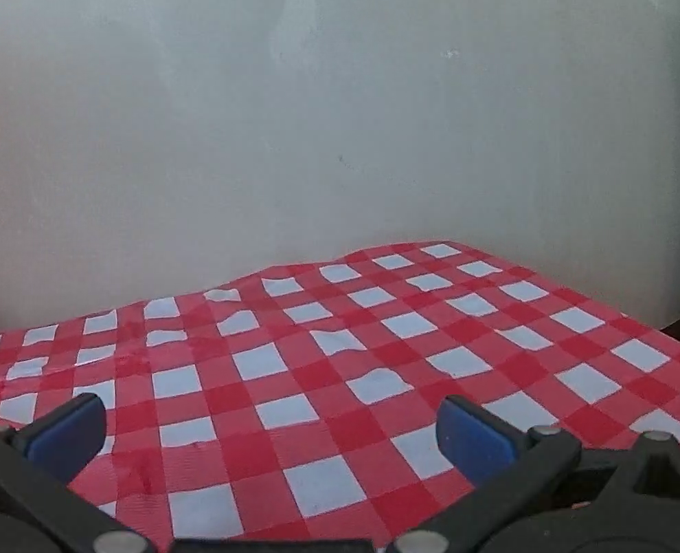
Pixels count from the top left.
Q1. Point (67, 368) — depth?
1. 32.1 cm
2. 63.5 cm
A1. 1. 32.1 cm

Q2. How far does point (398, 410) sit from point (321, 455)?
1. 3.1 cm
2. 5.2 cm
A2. 2. 5.2 cm

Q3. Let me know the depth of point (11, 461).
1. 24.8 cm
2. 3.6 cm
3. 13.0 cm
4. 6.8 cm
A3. 4. 6.8 cm

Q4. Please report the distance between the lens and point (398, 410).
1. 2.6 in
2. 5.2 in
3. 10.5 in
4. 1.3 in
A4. 3. 10.5 in

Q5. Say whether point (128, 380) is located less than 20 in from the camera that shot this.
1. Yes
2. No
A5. 1. Yes

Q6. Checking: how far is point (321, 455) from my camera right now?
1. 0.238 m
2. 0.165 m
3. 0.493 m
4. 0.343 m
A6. 1. 0.238 m

